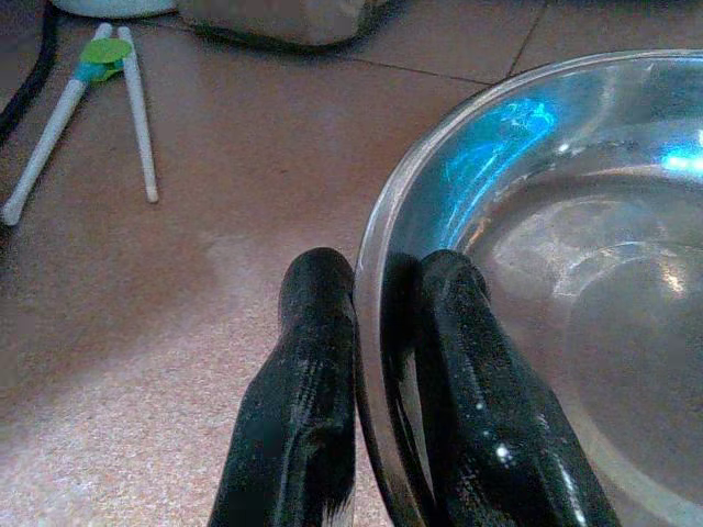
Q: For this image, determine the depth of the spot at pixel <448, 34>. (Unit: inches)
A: 9.5 inches
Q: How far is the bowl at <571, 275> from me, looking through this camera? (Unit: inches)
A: 5.1 inches
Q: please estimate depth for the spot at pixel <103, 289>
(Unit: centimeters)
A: 15.2 centimeters
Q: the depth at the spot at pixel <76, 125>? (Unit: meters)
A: 0.211 meters
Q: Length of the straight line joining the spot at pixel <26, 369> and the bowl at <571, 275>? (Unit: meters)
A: 0.166 meters
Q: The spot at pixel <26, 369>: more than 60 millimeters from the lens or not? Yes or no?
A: Yes
